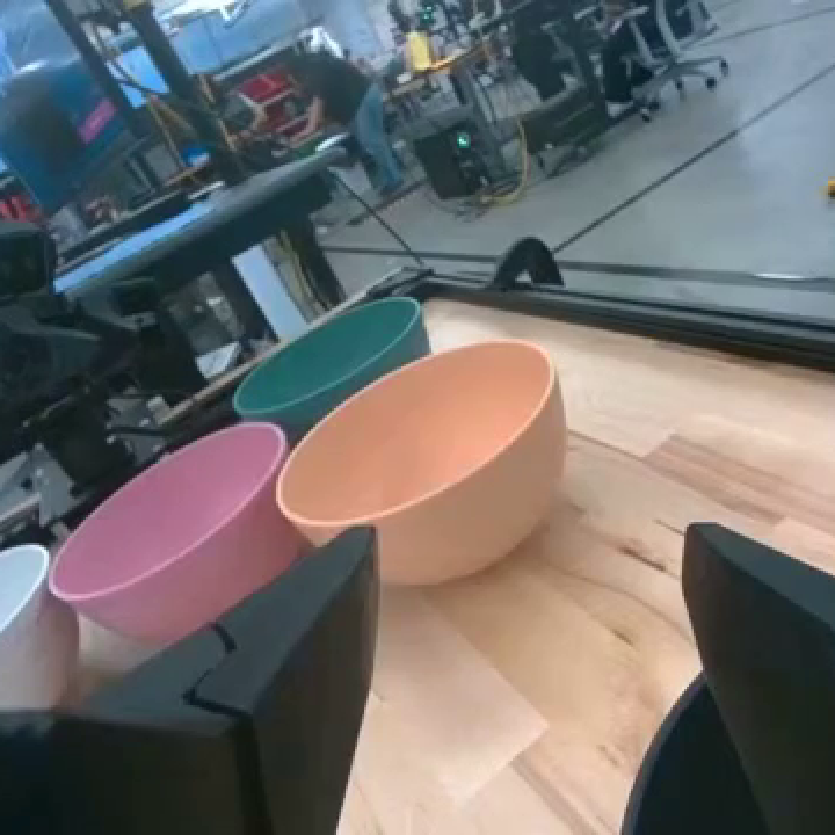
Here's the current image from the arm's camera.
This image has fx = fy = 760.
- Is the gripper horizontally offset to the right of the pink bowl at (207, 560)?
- Yes
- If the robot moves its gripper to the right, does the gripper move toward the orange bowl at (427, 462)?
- No
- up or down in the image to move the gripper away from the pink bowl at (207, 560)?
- Up
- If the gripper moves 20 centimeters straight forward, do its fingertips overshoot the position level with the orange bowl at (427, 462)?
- No
